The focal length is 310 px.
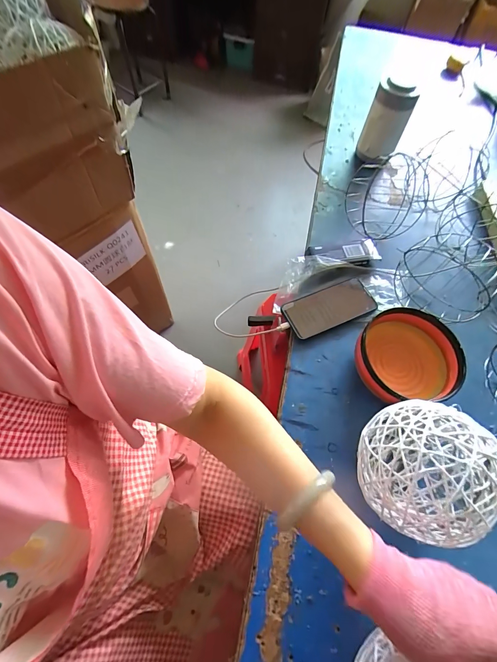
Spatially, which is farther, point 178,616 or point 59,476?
point 178,616

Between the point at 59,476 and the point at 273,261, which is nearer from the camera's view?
the point at 59,476

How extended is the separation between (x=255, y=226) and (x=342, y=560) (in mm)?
1483

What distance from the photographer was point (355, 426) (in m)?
0.458

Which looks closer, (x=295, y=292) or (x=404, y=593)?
(x=404, y=593)

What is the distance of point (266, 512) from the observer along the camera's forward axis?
0.401m

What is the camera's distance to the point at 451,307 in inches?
22.64

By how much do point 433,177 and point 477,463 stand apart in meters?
0.601

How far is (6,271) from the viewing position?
0.164 meters

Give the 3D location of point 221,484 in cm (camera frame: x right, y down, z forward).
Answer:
(-4.5, 24.9, 49.6)

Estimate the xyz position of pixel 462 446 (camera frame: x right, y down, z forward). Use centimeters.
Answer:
(21.9, 11.9, 31.2)

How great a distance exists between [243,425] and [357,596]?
16.1cm

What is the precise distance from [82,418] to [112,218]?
2.140ft

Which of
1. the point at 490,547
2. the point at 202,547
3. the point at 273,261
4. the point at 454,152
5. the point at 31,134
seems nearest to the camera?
the point at 490,547

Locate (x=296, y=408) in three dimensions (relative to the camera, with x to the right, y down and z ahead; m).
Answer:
(0.073, 0.119, 0.469)

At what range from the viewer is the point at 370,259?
598 mm

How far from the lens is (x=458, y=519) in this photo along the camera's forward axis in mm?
300

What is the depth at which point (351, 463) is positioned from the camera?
1.426 ft

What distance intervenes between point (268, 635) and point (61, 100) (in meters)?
0.840

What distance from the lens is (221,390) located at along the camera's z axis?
0.314 metres

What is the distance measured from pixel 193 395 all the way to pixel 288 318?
0.284 m

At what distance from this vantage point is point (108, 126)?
0.609 m

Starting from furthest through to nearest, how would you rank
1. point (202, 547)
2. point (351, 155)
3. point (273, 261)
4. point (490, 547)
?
point (273, 261), point (351, 155), point (202, 547), point (490, 547)
